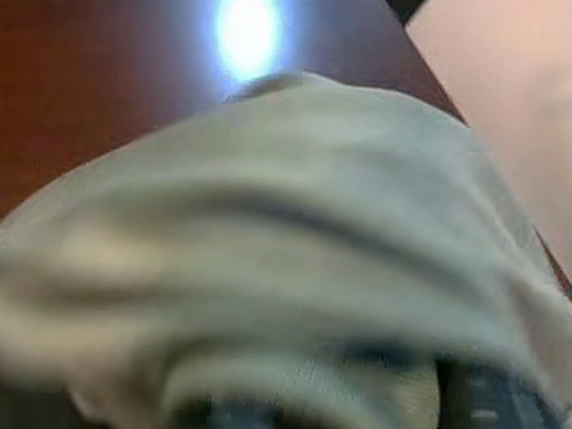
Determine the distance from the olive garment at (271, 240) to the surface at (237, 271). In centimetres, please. Roughly 0.7 cm in a straight line.
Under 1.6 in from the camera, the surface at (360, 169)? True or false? False.
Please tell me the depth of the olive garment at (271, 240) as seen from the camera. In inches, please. The olive garment at (271, 240) sits about 3.5 in away.
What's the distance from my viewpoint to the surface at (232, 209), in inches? 3.7 in, roughly.
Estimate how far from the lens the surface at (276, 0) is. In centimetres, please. About 42.9 cm.
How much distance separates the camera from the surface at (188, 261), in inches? I'd estimate 3.5 in.
